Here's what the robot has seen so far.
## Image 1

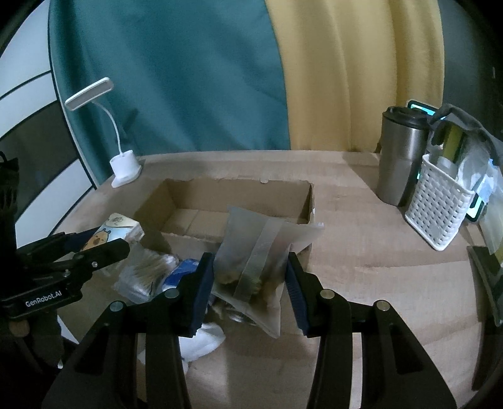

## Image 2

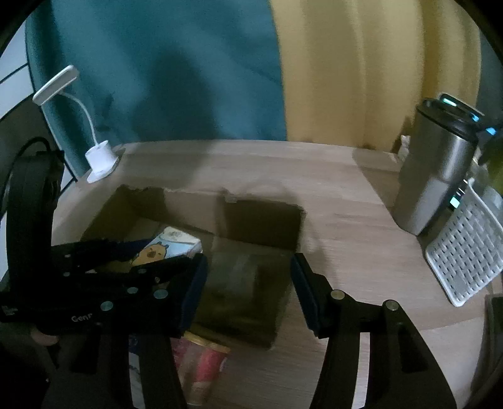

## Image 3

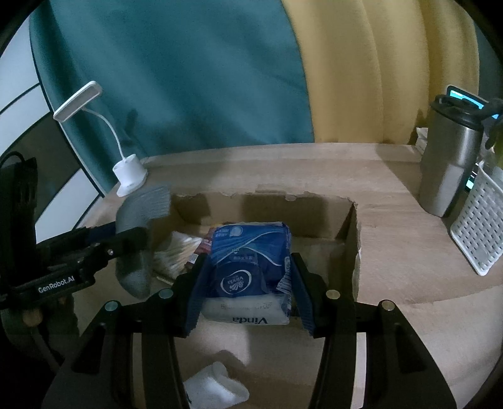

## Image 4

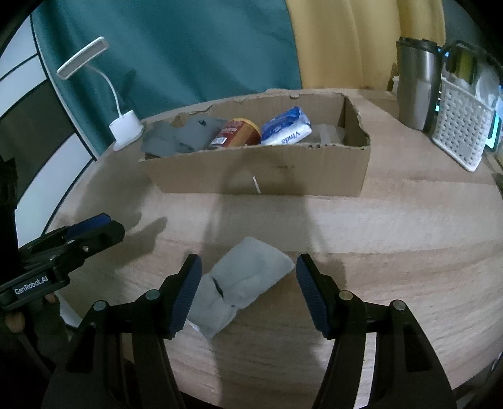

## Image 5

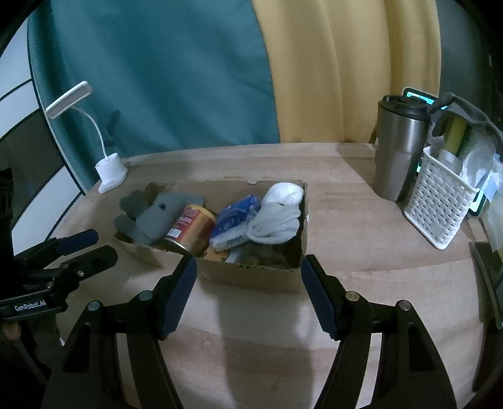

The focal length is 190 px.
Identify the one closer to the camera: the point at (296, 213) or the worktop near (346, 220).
The point at (296, 213)
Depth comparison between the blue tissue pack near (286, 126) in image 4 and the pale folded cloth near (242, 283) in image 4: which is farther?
The blue tissue pack
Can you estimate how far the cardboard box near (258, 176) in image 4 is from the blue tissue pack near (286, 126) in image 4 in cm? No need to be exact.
6 cm
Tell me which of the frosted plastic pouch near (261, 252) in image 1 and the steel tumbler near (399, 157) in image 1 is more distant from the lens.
The steel tumbler
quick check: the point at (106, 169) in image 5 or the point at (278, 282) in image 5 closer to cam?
The point at (278, 282) in image 5
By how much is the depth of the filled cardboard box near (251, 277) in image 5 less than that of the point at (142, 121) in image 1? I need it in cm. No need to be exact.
34 cm
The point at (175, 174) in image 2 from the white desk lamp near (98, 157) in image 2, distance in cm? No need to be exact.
28 cm
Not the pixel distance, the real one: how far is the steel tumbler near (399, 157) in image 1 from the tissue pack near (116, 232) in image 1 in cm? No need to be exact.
38 cm
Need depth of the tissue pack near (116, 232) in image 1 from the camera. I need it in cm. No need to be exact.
15 cm
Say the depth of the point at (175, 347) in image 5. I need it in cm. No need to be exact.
17 cm
